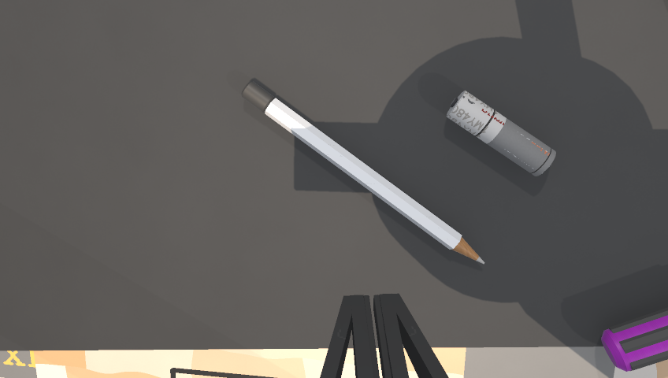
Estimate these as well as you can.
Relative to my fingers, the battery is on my right.
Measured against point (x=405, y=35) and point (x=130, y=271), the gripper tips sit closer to point (x=405, y=35).
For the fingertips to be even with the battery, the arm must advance 0.107 m.
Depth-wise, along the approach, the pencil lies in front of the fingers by 0.115 m.
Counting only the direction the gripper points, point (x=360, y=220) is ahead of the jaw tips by 0.113 m.
